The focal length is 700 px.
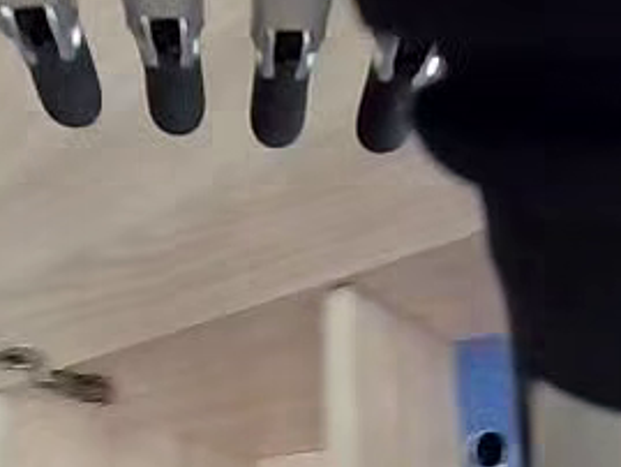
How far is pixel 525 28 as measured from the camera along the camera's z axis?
0.181ft

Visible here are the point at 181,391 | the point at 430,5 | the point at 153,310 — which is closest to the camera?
the point at 430,5

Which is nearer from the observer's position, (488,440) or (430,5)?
(430,5)

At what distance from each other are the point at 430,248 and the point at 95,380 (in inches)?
10.97

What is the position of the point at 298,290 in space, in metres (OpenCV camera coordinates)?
(-0.006, 0.027, 0.332)

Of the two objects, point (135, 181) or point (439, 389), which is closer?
point (135, 181)

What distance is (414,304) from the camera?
33.3 cm

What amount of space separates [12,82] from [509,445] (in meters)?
0.328

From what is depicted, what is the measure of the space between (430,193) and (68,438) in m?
0.483

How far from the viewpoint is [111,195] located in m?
0.297

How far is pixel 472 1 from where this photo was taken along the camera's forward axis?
55 mm

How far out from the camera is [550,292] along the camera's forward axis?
7.3 centimetres

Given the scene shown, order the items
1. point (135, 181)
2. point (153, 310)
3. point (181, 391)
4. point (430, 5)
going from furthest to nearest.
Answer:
point (181, 391) → point (153, 310) → point (135, 181) → point (430, 5)

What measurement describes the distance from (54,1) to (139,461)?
0.620 m

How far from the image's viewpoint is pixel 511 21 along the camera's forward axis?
0.181 ft

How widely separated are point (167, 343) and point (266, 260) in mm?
112

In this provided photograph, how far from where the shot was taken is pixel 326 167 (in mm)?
265

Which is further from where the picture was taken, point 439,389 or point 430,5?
point 439,389

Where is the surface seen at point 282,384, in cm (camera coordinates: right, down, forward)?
(-1.8, 9.6, 43.5)

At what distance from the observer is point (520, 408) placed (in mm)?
90

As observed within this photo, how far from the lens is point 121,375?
451mm

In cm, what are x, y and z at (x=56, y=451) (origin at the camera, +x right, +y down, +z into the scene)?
(-23.3, 19.8, 60.6)

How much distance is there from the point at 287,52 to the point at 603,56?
0.109 m
